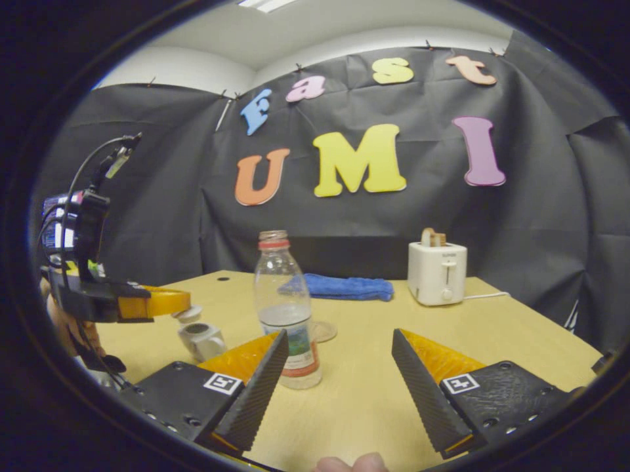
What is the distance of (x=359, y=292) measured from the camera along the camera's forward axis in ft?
1.878

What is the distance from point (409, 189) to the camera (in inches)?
25.47

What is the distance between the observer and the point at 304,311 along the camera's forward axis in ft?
0.654

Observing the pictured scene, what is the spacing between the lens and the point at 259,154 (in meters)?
1.013

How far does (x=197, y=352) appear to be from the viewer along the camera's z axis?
0.690ft

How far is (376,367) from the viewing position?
24.3 cm

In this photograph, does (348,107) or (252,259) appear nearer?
(348,107)

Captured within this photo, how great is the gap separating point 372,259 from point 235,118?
1.359 m

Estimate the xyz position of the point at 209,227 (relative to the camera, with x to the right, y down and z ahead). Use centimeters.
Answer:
(-62.2, -6.1, 112.7)

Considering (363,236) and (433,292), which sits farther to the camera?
(363,236)

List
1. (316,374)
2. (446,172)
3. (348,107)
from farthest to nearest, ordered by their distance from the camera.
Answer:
1. (348,107)
2. (446,172)
3. (316,374)

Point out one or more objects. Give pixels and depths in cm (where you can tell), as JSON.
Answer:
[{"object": "teapot", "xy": [202, 339], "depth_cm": 21.3}, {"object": "small lid", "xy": [187, 314]}, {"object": "toaster", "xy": [438, 273], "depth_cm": 42.5}, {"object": "table", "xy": [511, 328]}, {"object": "water bottle", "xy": [284, 308]}]

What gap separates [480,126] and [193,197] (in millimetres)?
1520

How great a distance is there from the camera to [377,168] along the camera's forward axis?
706 mm

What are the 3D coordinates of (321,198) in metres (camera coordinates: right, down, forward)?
(0.022, -0.165, 0.815)

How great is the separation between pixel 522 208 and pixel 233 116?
67.83 inches

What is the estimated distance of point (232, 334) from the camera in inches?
14.37

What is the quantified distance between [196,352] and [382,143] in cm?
85.8
